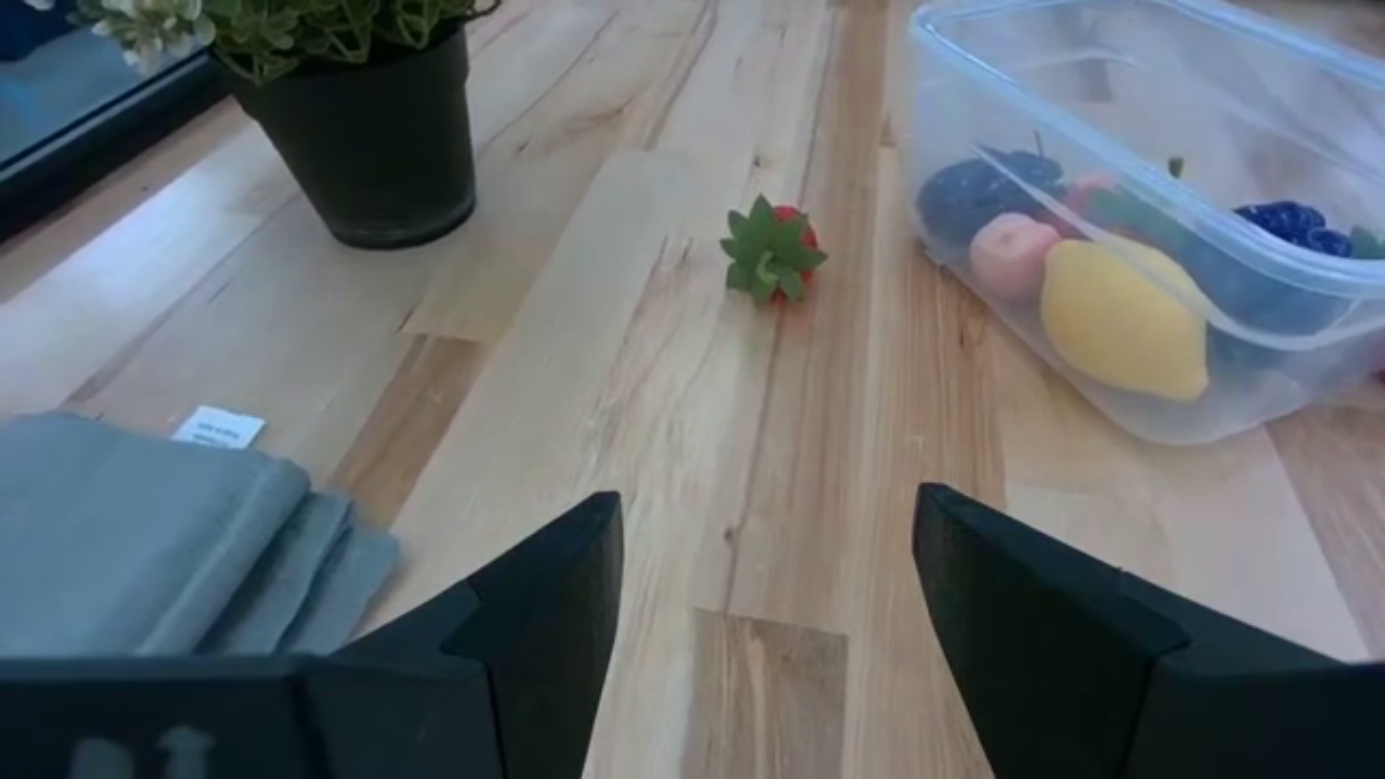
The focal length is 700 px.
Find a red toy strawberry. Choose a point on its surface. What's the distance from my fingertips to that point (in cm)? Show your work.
Where the fingertips would meet: at (764, 519), depth ≈ 11.0 cm
Red toy strawberry: at (771, 245), depth ≈ 25.4 cm
Ahead = object depth − fingertip depth = 25.4 − 11.0 = 14.4 cm
Right of the fingertips ≈ 1.6 cm
Down from the fingertips ≈ -7.4 cm
Straight-line distance = √(ahead² + right² + down²) = √(14.4² + 1.6² + (-7.4)²) = 16.3 cm
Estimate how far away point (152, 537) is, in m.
0.173
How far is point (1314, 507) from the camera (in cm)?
20.8
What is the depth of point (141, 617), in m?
0.159
